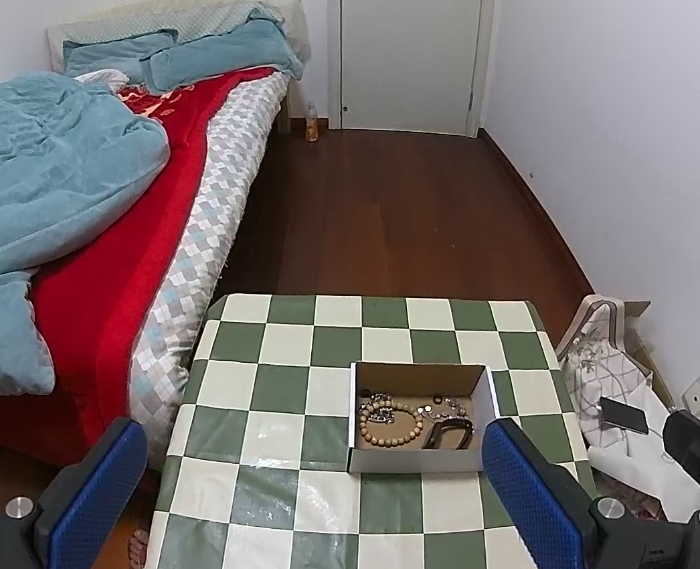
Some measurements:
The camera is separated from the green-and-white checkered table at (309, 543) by 38.6 cm.
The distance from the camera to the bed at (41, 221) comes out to 57.9 cm.
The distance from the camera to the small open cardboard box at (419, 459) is 42.6 cm.
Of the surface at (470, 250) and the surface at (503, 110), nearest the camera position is the surface at (470, 250).
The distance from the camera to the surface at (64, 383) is 48.9 cm.
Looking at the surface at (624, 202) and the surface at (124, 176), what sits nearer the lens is the surface at (124, 176).
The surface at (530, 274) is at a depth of 143.9 cm.
